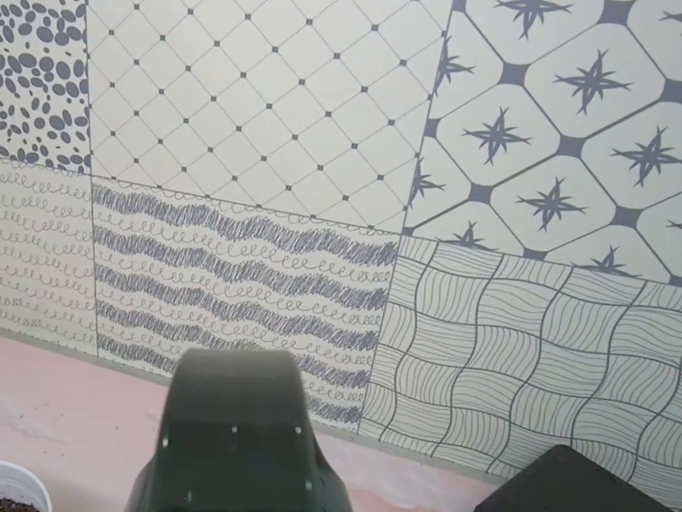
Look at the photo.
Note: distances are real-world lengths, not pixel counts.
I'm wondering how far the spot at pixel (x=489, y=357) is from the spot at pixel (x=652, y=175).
0.234 meters.
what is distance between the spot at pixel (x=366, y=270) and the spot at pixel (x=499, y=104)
0.213 meters.
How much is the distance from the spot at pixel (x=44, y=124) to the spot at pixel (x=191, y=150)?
0.215 meters.
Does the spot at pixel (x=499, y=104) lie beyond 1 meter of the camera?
No.
